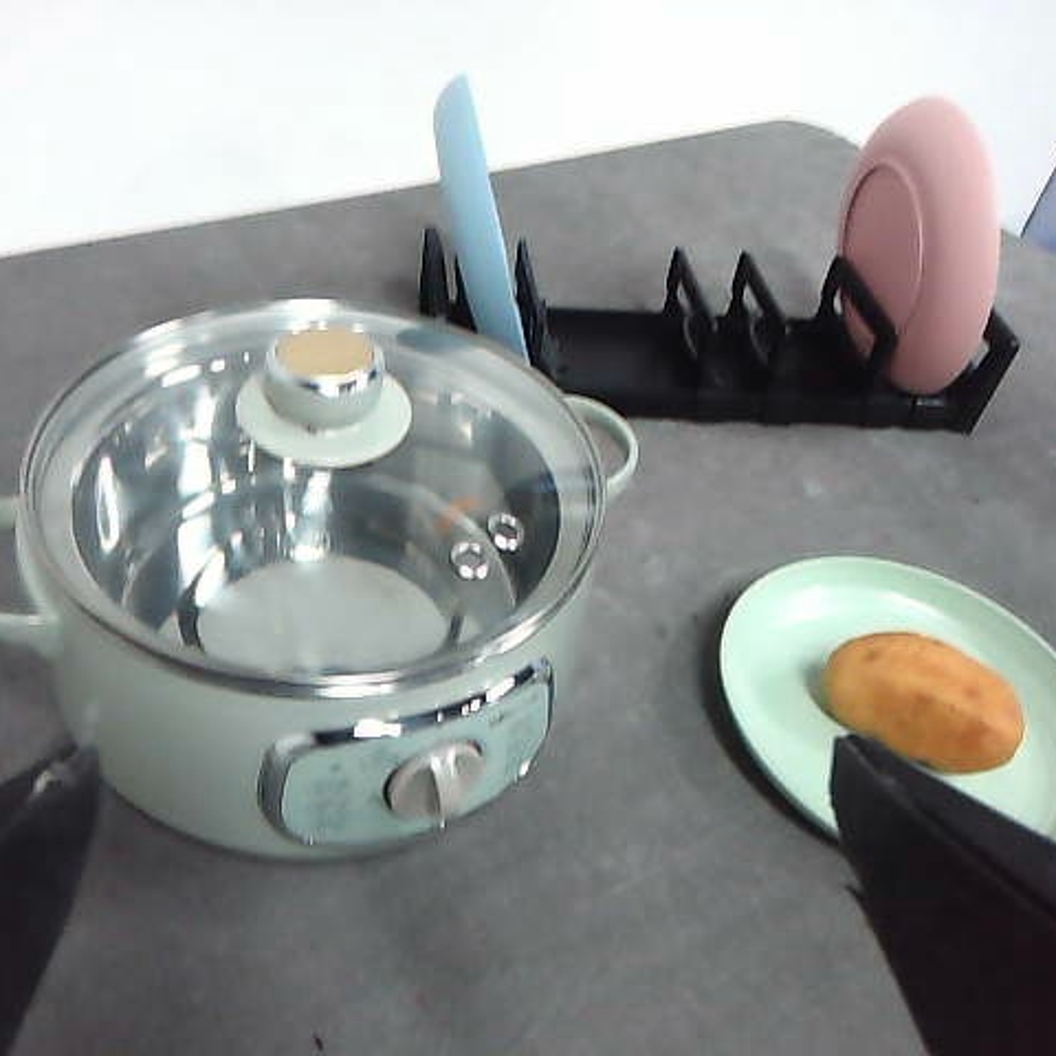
camera depth of the black rack: 74.6cm
the lid knob at [322, 372] physical width: 4.5cm
line length the lid knob at [322, 372] to the potato at [907, 691]: 32.5cm
the potato depth: 49.4cm
